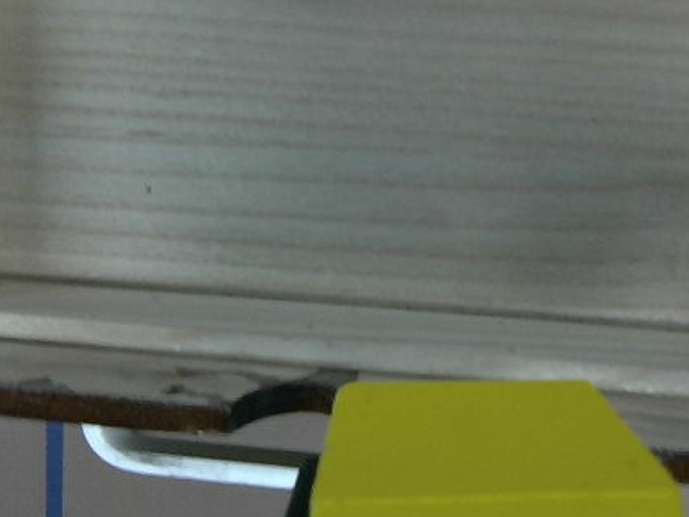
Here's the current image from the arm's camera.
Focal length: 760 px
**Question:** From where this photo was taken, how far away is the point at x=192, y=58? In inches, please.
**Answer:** approximately 9.9 inches

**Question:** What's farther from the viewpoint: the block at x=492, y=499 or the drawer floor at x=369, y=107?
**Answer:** the drawer floor

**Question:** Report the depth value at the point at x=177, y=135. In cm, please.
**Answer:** approximately 25.6 centimeters

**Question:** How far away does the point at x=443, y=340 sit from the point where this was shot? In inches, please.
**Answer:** approximately 9.0 inches

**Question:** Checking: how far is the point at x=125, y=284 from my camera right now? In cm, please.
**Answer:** approximately 26.5 centimeters

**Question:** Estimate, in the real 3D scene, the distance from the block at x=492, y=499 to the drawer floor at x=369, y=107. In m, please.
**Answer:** approximately 0.160 meters

